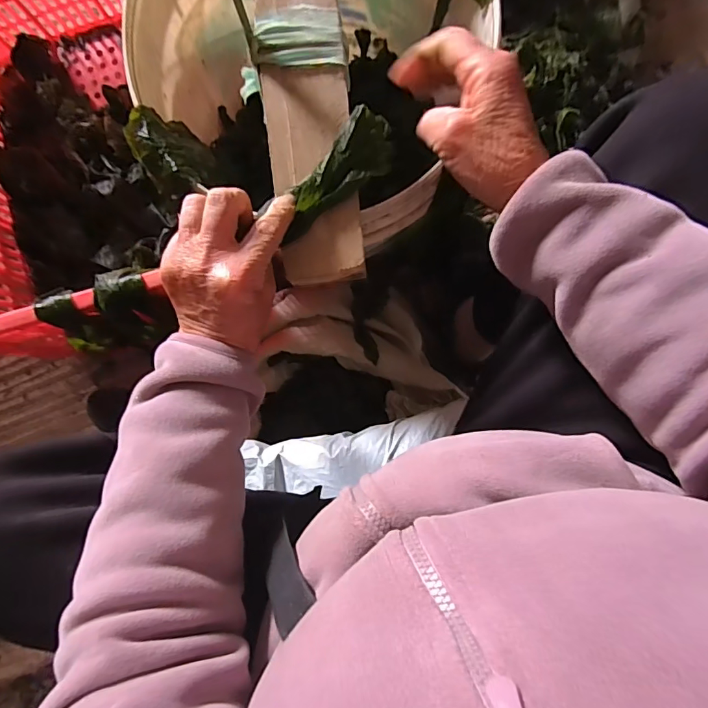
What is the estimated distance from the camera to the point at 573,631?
14.0 cm

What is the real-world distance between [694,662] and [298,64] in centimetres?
39.1

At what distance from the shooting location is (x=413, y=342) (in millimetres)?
631

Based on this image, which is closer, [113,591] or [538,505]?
[538,505]

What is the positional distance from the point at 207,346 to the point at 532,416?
253mm

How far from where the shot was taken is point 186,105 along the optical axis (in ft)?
1.72

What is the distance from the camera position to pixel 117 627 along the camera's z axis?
23.0cm

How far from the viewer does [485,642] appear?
14.9 cm

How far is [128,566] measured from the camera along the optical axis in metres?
0.25

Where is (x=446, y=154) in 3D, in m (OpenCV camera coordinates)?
(0.056, -0.122, 0.309)

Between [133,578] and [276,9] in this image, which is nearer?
[133,578]

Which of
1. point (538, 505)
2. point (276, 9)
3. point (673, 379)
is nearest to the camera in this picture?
point (538, 505)

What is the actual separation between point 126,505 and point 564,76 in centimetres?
79.1

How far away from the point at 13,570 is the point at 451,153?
39.4 cm

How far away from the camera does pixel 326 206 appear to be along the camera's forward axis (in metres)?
0.35

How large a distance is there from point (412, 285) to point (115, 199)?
44.6 centimetres

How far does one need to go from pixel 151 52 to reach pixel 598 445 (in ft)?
1.61

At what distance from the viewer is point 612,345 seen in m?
0.29

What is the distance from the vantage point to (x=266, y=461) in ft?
1.60

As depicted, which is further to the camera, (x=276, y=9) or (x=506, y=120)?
(x=276, y=9)

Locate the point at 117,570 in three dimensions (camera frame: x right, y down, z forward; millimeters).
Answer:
(-133, 122, 251)

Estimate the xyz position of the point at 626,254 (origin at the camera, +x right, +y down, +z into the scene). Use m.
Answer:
(0.154, -0.055, 0.280)

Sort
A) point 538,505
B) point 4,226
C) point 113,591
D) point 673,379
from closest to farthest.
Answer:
1. point 538,505
2. point 113,591
3. point 673,379
4. point 4,226
